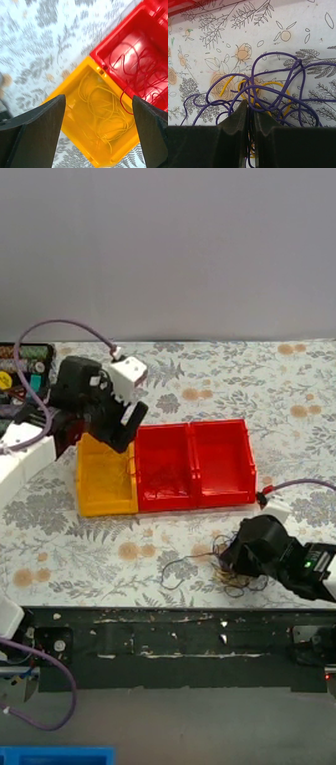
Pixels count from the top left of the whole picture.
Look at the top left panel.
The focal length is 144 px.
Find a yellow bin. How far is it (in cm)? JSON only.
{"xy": [107, 155], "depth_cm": 27.0}
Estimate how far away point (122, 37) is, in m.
0.28
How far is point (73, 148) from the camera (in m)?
0.32
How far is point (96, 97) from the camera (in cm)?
30.4
